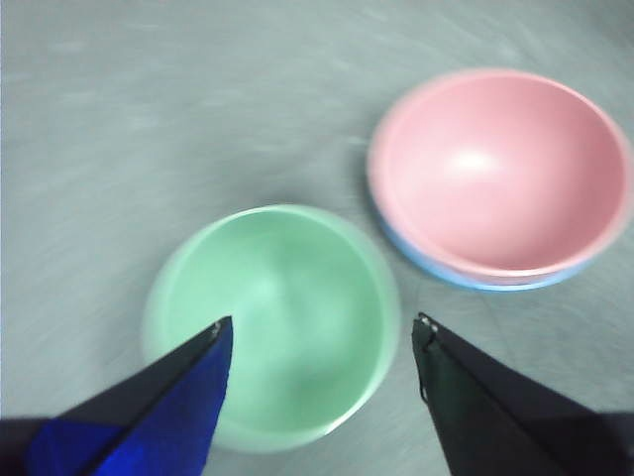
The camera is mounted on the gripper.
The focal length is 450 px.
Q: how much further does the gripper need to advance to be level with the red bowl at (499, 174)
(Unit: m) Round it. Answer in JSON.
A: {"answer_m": 0.25}
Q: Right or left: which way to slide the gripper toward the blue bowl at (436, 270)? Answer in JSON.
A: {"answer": "right"}
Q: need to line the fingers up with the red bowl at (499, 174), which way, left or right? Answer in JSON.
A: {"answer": "right"}
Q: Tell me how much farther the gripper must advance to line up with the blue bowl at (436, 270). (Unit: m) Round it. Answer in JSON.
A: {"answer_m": 0.18}
